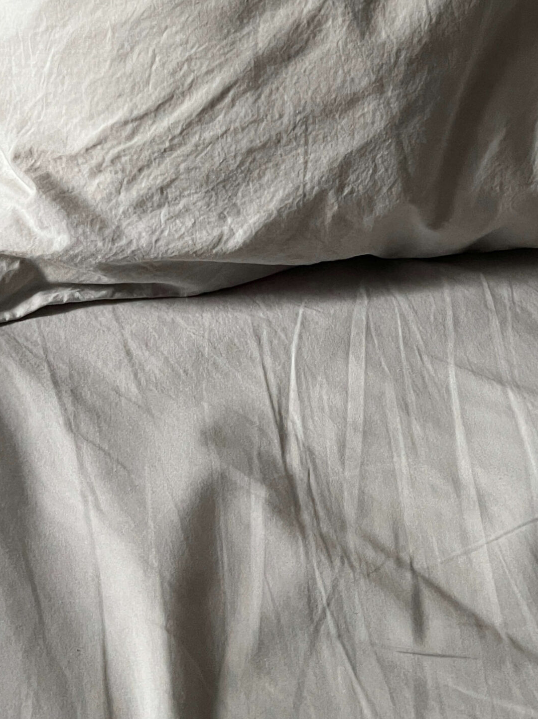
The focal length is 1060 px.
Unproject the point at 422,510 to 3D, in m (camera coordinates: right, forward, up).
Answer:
(0.07, 0.52, -0.07)

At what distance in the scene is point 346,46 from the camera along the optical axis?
1.62ft

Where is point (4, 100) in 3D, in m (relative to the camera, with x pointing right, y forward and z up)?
(-0.14, 0.54, 0.13)

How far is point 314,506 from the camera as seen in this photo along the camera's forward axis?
521 mm

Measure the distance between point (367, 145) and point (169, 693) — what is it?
0.26 metres

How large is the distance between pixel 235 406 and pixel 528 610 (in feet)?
0.56

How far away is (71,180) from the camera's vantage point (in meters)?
0.53

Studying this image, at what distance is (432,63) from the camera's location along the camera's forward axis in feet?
1.64

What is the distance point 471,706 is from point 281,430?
0.16m

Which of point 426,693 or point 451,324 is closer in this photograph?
point 426,693

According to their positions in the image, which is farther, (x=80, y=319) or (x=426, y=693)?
(x=80, y=319)

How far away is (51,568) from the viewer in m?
0.50

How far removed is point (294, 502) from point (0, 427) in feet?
0.51

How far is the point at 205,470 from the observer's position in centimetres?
52

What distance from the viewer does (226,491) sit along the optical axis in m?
0.52

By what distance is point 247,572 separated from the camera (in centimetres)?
50

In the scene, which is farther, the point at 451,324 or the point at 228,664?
the point at 451,324

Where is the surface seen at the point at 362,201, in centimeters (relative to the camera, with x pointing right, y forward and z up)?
(5, 53, 8)

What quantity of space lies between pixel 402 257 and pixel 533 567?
19cm

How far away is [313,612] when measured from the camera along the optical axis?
49 cm

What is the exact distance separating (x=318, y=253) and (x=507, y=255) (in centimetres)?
13
